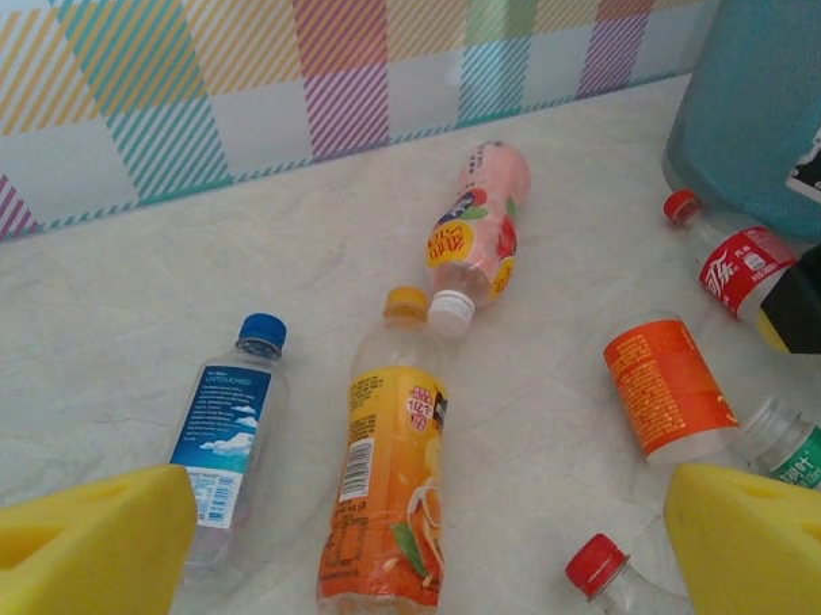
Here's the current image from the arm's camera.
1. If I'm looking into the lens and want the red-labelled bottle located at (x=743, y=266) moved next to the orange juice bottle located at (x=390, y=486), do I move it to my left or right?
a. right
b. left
a.
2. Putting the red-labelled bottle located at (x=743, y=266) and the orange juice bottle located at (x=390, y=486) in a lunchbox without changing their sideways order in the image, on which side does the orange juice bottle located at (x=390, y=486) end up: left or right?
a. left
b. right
a.
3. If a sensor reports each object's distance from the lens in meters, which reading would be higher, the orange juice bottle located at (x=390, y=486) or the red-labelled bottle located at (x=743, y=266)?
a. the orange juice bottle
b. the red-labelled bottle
b.
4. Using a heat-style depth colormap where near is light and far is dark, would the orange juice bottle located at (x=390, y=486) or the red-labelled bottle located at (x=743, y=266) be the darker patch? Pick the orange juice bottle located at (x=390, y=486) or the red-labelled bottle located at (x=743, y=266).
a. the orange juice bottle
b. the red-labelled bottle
b.
